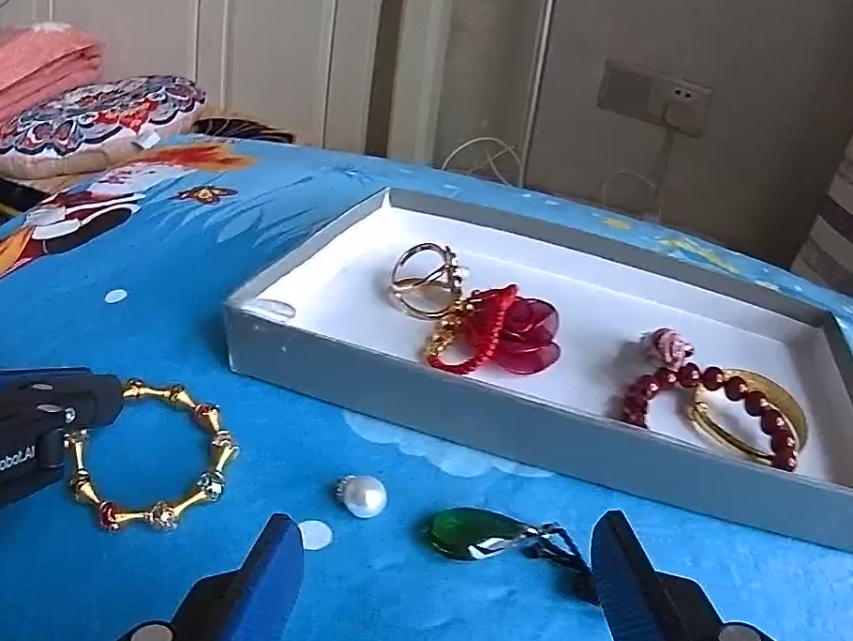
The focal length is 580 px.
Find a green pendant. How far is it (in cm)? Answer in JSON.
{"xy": [458, 532], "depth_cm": 18.5}
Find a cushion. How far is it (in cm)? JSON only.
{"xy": [79, 129], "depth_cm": 64.4}
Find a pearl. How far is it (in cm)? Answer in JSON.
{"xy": [360, 494], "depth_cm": 18.5}
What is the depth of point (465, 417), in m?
0.211
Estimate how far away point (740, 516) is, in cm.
20.0
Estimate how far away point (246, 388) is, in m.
0.234
